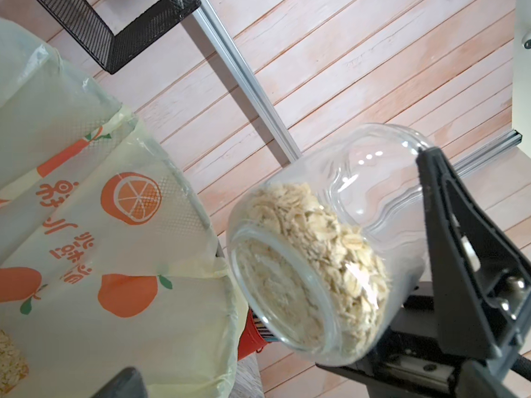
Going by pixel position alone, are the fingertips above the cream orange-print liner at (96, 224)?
No.
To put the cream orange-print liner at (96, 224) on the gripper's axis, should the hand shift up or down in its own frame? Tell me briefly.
It's down.
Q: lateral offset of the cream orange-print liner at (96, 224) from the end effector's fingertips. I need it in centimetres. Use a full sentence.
The lateral shift required before the jaws line up with the cream orange-print liner at (96, 224) is 19.0 cm left.
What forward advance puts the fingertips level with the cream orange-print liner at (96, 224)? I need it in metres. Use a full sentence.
The cream orange-print liner at (96, 224) lies ahead of the gripper tips, along the gripper axis, by 0.187 m.
